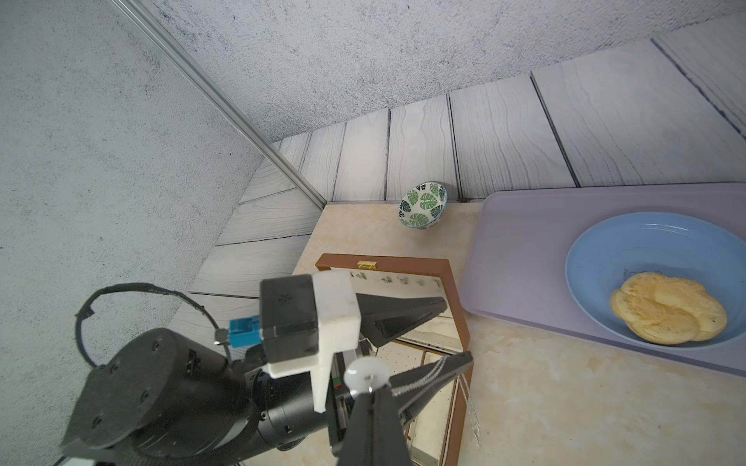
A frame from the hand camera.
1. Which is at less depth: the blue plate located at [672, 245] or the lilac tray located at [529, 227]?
the blue plate
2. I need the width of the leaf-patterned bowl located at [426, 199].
0.10 metres
